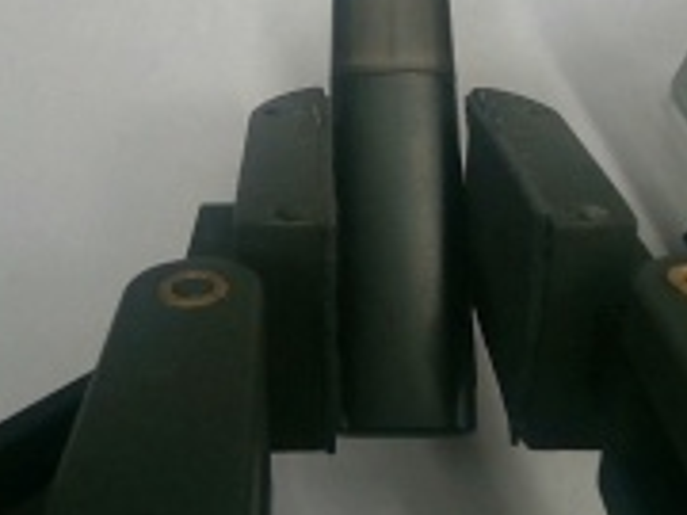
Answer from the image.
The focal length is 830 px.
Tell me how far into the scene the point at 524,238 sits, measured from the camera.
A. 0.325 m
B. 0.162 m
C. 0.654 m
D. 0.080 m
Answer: D.
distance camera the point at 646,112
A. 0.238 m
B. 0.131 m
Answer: B.
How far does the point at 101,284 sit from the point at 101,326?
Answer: 0.007 m.
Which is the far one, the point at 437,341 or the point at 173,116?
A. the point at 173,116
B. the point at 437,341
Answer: A.
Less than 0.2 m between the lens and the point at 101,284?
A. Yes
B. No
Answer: A.
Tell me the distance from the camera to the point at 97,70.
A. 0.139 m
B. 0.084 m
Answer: A.
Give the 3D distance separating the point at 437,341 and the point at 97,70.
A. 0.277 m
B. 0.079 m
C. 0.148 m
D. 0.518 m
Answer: B.
